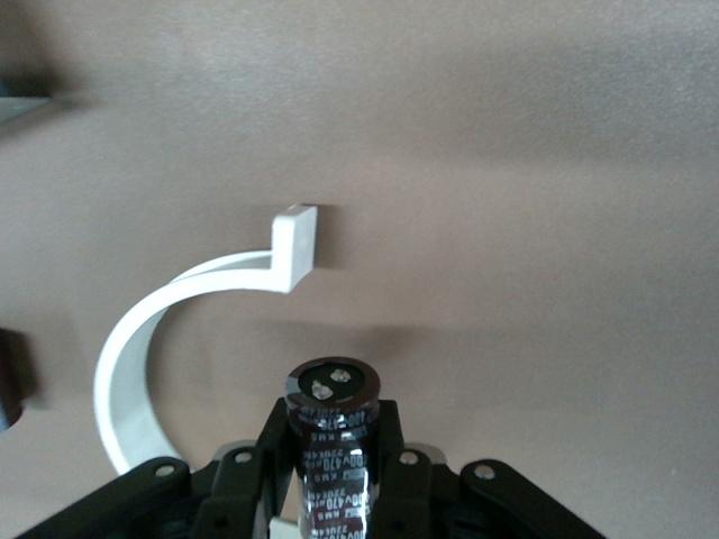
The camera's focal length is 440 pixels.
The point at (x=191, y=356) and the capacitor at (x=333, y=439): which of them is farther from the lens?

The point at (x=191, y=356)

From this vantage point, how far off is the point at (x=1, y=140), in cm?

17 cm

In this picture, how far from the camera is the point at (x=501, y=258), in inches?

6 in

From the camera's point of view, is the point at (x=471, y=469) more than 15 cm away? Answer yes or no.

No

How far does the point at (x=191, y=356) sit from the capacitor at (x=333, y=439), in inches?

4 in

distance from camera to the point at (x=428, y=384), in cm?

18 cm

